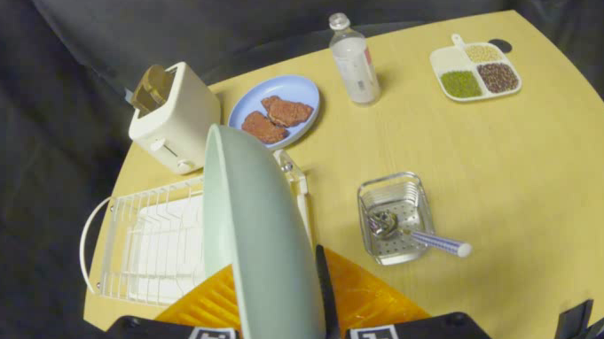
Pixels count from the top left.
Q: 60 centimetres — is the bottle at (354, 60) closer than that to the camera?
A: Yes
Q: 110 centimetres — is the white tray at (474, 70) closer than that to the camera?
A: Yes
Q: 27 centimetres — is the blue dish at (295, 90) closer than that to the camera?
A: No
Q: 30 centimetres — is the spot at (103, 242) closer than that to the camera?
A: No
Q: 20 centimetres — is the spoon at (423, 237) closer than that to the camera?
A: No
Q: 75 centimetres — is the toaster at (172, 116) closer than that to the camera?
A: Yes
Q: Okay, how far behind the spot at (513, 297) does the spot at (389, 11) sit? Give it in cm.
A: 38.2
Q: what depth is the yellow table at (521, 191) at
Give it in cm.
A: 32.9
